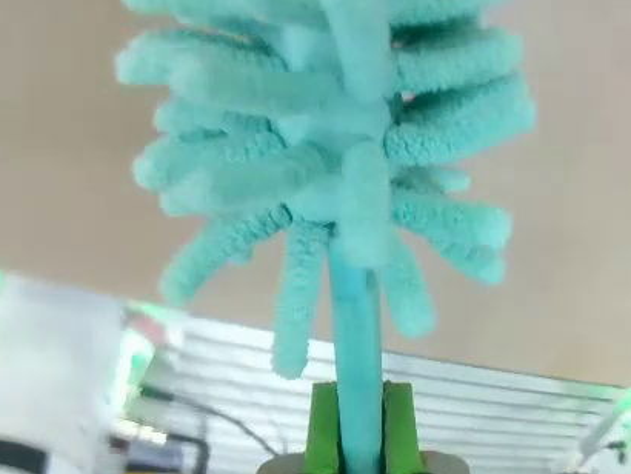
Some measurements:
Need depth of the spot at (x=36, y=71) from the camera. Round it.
24 cm
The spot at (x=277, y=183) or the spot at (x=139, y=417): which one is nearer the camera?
The spot at (x=277, y=183)
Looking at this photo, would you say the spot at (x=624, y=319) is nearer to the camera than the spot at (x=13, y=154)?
No
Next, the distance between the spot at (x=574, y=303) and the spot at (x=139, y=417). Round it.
41 cm
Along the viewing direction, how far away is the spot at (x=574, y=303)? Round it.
36 cm
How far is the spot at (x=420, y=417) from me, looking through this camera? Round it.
66 cm
